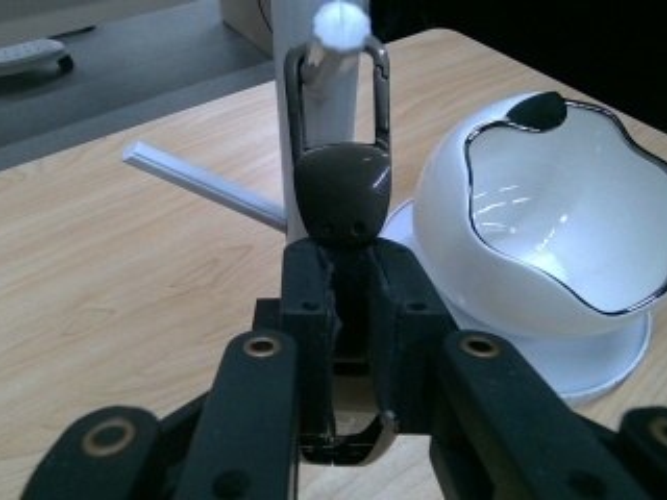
(1) How far is the spot at pixel (392, 342) to the spot at pixel (99, 63)?
Options: 182.9 cm | 363.8 cm | 723.9 cm | 1440.2 cm
Solution: 182.9 cm
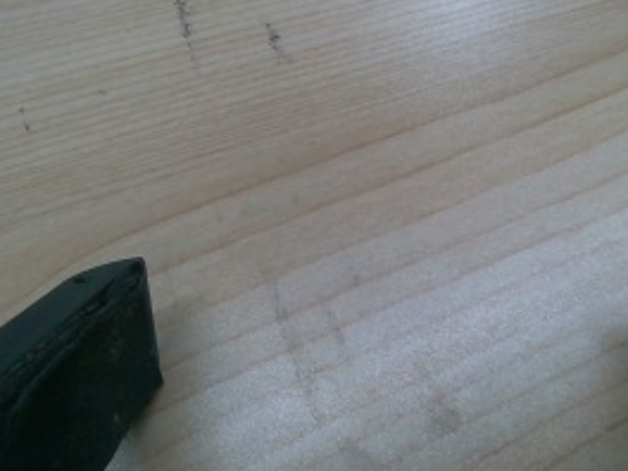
(2) How far is the spot at pixel (258, 48) to the spot at pixel (101, 436)?
Options: 9.9 cm | 17.3 cm
Solution: 9.9 cm
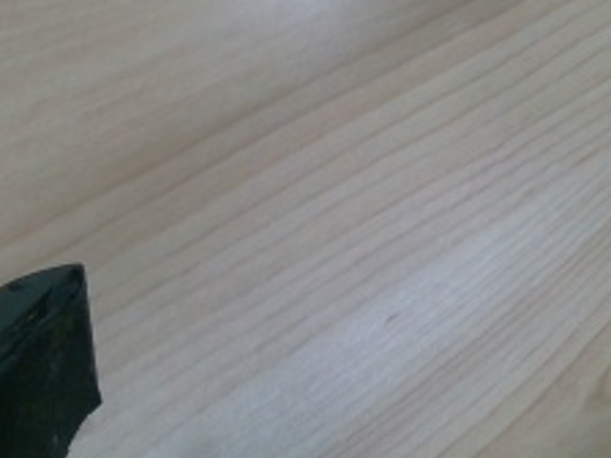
(3) How far is the spot at pixel (604, 80) to the spot at pixel (410, 186)?
Options: 13.3 cm | 5.5 cm | 3.5 cm | 8.5 cm
Solution: 8.5 cm
